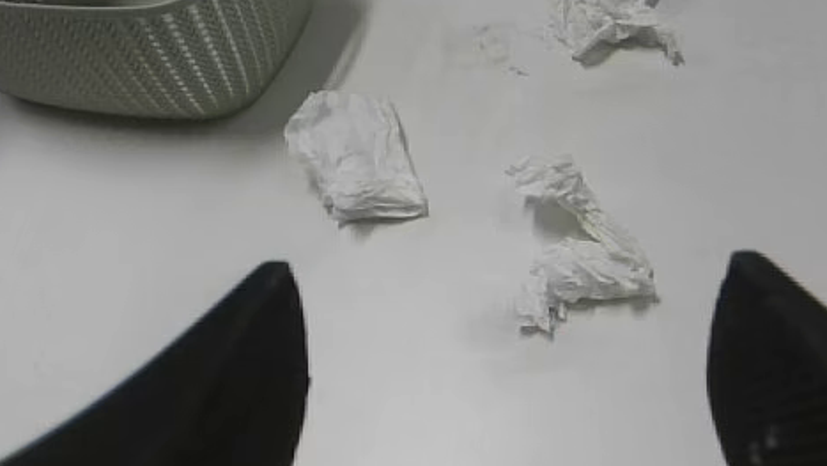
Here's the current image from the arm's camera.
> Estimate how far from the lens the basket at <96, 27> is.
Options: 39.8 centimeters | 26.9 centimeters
39.8 centimeters
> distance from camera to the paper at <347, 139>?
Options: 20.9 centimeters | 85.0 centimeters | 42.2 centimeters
42.2 centimeters
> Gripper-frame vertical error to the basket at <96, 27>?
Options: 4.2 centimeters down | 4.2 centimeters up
4.2 centimeters down
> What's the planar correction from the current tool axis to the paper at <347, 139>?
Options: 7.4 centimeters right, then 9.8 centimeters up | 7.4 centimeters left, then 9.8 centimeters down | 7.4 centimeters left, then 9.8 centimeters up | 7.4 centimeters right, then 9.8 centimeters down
7.4 centimeters left, then 9.8 centimeters down
